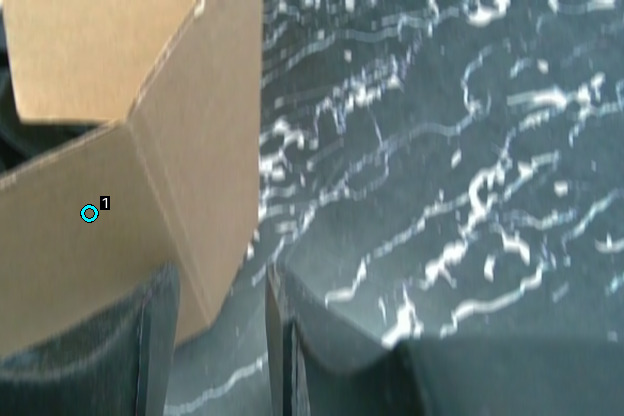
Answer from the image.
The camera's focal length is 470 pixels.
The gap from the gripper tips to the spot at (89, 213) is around 50 mm.
